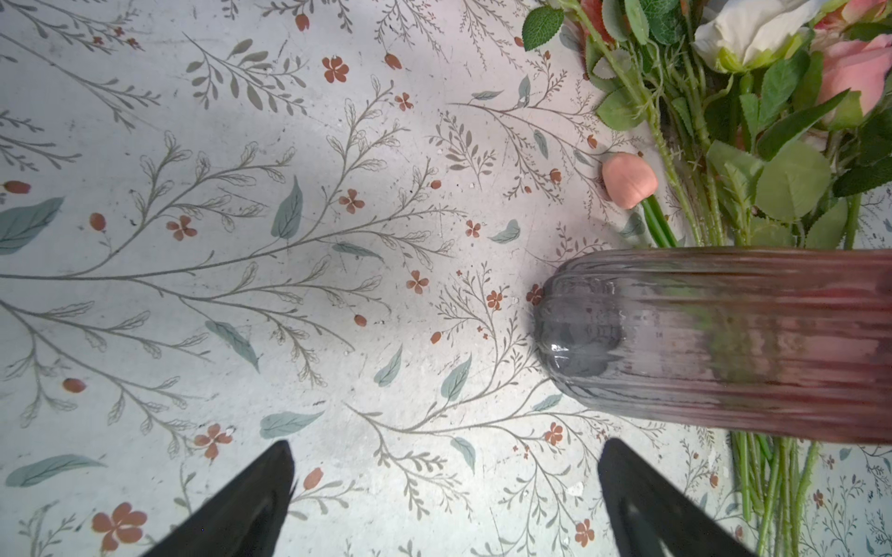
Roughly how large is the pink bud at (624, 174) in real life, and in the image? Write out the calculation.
Real span ≈ 4.0 cm
Endpoints: (612, 156), (642, 199)
Span in the image = √((642 − 612)² + (199 − 156)²) = 52 px
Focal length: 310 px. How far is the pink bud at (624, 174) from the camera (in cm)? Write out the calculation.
Distance from the camera = focal length × real span / span in the image = 310 × 4.0 / 52 = 23.8 cm
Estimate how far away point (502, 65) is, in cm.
24.4
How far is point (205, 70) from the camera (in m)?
0.172
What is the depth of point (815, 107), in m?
0.232
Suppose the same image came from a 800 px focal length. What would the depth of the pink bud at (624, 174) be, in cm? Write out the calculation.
Distance from the camera = focal length × real span / span in the image = 800 × 4.0 / 52 = 61.5 cm
